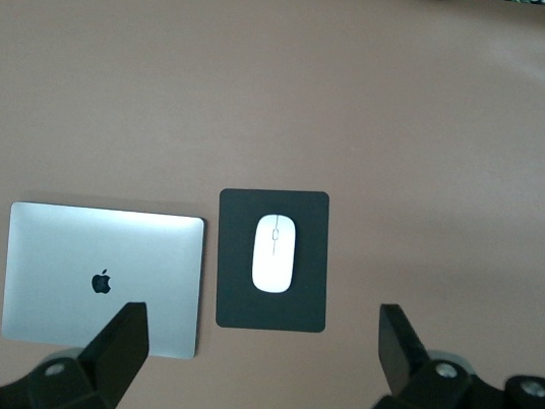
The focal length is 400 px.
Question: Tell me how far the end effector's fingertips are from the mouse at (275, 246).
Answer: about 40.6 cm

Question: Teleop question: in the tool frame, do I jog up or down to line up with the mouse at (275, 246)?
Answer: down

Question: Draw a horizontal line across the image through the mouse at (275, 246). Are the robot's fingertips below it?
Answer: yes

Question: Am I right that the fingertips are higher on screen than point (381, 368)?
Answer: yes

